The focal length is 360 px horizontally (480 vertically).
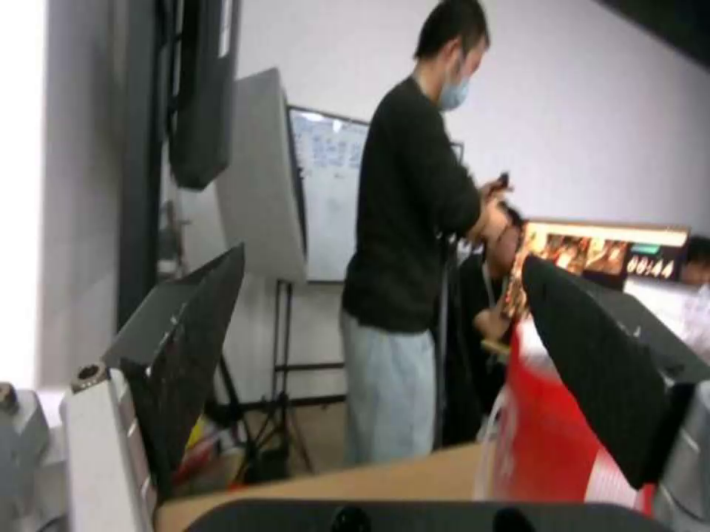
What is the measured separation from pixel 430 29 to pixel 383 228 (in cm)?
54.7

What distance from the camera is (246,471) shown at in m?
1.897

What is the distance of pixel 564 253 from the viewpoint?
1555mm

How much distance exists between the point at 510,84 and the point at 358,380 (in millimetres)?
3003

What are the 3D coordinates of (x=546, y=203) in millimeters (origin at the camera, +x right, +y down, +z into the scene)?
(1906, -493, 3592)

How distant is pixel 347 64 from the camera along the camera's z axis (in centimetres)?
274.9

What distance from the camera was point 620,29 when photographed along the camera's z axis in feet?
12.524

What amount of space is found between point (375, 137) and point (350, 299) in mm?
417

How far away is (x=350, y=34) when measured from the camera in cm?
274.2

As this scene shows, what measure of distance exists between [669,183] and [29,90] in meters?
5.707

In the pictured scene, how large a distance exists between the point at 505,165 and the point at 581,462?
3.426 meters

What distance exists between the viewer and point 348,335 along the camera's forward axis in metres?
1.227

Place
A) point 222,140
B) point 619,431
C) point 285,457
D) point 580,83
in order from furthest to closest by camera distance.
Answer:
point 580,83 → point 285,457 → point 222,140 → point 619,431

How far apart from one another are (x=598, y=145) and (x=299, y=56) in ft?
10.612

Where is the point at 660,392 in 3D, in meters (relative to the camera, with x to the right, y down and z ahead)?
(0.066, 0.020, 0.077)

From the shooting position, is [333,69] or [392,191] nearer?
[392,191]

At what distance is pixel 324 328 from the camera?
9.451 ft

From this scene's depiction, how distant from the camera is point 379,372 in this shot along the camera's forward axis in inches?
45.26

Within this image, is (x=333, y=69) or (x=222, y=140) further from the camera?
(x=333, y=69)

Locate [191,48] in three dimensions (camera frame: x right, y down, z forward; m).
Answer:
(-0.232, -0.234, 0.503)

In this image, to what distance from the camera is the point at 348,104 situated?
2.772m

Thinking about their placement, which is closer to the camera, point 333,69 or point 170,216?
point 170,216

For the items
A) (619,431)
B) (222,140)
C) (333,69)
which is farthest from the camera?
(333,69)
